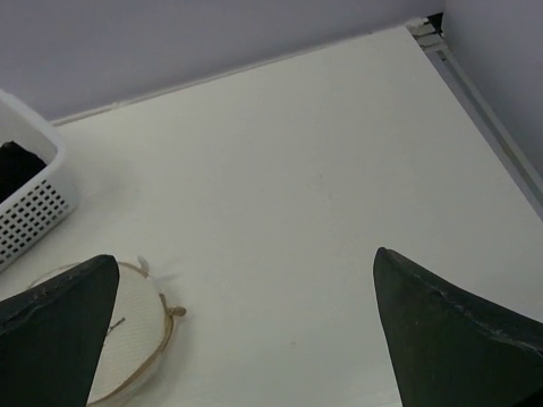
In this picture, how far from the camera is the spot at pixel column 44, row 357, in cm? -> 9.8 cm
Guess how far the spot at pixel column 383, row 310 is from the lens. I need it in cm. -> 14.1 cm
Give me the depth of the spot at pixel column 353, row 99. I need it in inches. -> 24.9 in
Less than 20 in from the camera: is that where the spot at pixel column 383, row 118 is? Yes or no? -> no
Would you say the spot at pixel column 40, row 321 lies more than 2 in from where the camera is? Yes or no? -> yes
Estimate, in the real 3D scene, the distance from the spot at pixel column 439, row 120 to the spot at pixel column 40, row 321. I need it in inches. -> 22.4 in
